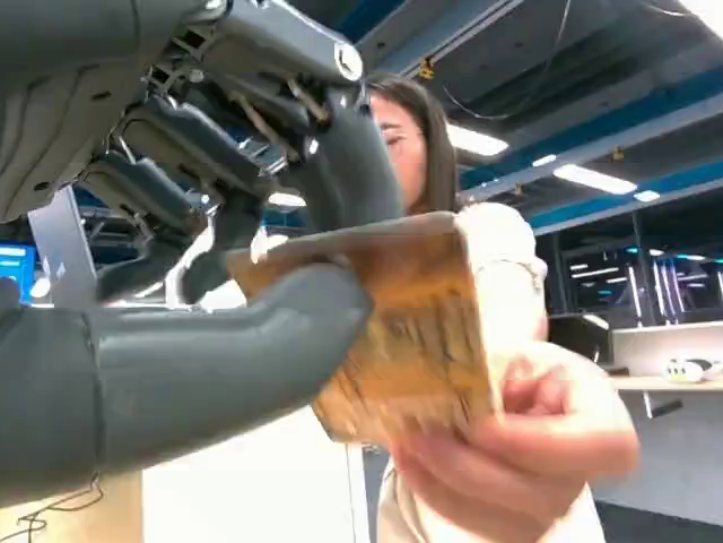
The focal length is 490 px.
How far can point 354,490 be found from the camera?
0.45m

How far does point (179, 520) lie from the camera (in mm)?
359

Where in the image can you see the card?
(410, 328)

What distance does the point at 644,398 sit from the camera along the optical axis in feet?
6.88

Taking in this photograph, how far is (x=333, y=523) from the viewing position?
430 mm

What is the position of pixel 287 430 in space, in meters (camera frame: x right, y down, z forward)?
(-0.066, 0.141, 0.424)

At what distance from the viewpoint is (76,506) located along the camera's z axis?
0.69m

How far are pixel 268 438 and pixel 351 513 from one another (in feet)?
0.36

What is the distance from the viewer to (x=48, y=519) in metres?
0.69

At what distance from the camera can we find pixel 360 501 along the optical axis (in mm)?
450

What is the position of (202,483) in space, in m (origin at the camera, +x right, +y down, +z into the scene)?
(-0.126, 0.168, 0.374)

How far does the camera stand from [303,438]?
0.43 meters
